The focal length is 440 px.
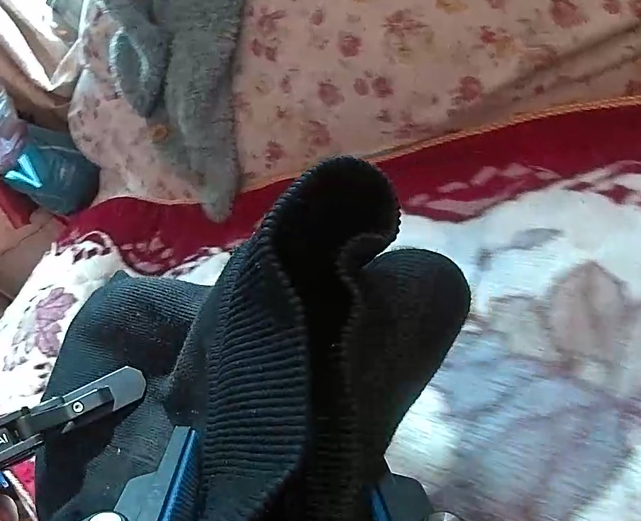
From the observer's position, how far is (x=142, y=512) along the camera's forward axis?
7.4 centimetres

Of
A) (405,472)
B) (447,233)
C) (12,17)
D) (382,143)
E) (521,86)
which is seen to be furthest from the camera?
(12,17)

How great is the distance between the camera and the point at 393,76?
0.390m

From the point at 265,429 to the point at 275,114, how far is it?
0.465 meters

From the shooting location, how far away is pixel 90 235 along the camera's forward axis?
2.255 feet

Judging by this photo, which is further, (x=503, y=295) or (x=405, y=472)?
(x=503, y=295)

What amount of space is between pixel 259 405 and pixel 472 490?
96mm

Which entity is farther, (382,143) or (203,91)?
(203,91)

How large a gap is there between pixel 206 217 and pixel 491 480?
0.548 m

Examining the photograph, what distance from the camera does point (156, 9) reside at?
0.512m

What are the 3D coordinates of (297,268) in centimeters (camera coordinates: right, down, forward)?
(-0.5, 0.2, 10.3)

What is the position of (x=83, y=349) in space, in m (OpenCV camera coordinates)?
(-0.128, 0.046, 0.208)

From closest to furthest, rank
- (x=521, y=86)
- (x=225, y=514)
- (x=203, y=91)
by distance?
(x=225, y=514) < (x=521, y=86) < (x=203, y=91)

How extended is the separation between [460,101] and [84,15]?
0.714 metres

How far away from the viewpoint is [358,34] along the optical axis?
0.399 m

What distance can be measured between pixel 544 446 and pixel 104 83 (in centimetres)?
90.0

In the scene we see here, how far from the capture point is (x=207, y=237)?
0.595 metres

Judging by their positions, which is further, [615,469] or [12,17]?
[12,17]

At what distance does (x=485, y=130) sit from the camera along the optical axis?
356 millimetres

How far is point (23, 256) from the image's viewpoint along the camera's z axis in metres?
1.346

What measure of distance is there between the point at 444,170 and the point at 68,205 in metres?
1.127

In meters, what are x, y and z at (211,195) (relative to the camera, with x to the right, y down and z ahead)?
(-0.145, -0.091, 0.577)

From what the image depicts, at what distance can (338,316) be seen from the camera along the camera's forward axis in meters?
0.102
